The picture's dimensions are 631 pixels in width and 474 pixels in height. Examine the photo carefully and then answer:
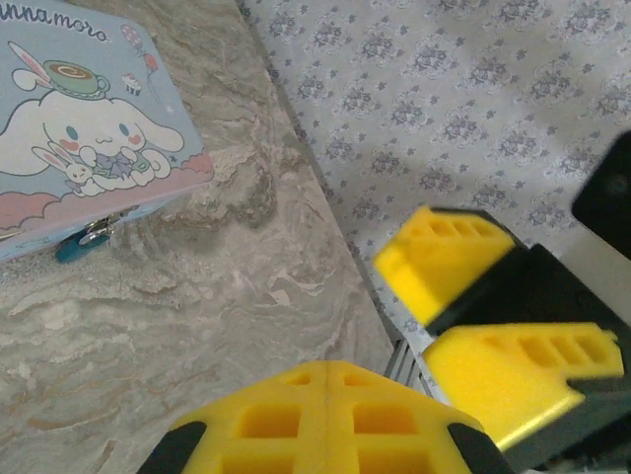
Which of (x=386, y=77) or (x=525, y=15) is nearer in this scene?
(x=525, y=15)

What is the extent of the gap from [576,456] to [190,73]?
0.475 m

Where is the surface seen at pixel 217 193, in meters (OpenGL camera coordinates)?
(-0.109, 0.047, -0.412)

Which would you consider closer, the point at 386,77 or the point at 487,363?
the point at 487,363

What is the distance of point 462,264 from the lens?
0.163 meters

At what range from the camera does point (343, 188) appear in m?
0.696

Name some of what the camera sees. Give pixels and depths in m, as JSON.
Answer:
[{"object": "counter", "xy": [197, 326], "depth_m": 0.330}, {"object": "Cinnamoroll box", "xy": [89, 128], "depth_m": 0.218}, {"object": "padlock", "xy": [72, 249], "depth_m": 0.247}]

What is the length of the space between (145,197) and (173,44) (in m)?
0.283

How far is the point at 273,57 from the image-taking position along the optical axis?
26.86 inches

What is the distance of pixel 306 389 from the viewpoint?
7.5 centimetres

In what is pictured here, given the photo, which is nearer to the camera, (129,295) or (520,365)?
(520,365)

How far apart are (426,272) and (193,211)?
0.274m

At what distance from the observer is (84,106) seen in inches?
8.66

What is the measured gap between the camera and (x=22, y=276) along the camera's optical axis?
232 millimetres

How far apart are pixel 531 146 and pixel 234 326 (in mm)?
496

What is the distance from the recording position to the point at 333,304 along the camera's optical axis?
540mm

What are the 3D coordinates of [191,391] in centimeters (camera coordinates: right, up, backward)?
(-10.1, -12.1, -30.3)

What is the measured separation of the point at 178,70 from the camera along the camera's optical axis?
0.428m
